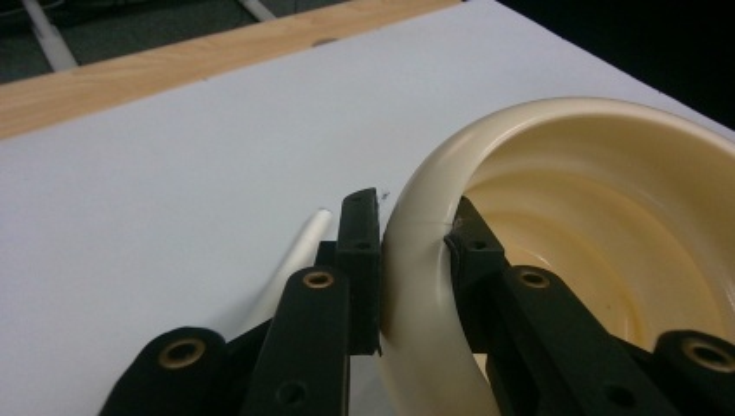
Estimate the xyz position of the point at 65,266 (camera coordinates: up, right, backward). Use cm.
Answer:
(-3.2, -16.6, -20.5)

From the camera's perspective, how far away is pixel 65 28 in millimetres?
1350

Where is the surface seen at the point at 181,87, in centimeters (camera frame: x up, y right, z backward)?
(10.0, -15.4, -31.0)

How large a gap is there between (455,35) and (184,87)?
296mm

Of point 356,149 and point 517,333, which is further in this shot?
point 356,149

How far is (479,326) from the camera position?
7.8 centimetres

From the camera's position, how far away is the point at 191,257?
218 mm

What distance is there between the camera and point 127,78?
1.106 ft

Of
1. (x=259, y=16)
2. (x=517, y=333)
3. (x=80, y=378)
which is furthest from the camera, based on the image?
(x=259, y=16)

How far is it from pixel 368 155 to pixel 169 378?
9.76 inches

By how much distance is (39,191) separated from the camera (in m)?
0.231

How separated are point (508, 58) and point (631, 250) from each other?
32.8cm

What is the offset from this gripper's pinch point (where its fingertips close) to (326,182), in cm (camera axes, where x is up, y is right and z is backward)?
(2.6, -3.9, -15.5)

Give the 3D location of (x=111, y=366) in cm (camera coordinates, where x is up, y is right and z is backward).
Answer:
(-7.6, -12.2, -17.9)

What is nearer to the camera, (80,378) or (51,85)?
(80,378)

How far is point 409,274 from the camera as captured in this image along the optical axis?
0.260ft

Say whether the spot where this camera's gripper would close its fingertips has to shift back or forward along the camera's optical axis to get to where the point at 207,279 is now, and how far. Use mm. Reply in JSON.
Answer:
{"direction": "forward", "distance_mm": 98}

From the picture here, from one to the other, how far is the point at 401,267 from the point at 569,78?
421 millimetres

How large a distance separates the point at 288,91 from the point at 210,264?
17.5cm

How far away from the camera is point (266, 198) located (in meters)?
0.252

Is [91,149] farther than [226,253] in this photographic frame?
Yes

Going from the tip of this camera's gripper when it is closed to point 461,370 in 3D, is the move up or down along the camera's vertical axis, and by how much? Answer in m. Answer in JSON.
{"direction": "down", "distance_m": 0.022}

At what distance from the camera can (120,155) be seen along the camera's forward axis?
0.258 metres

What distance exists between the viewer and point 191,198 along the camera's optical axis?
24.4 cm

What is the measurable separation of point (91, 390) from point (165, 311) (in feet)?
0.146

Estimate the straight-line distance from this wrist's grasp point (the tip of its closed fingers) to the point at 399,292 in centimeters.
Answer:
3.6

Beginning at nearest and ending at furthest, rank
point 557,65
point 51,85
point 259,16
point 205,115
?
point 205,115 → point 51,85 → point 557,65 → point 259,16
